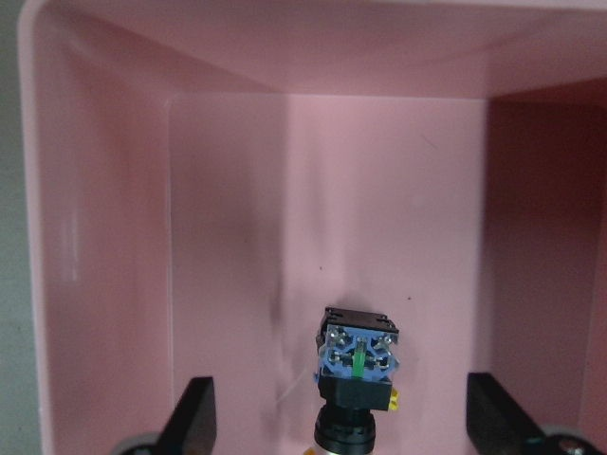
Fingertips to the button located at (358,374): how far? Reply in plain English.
The gap from the gripper tips to the button located at (358,374) is around 3.9 centimetres.
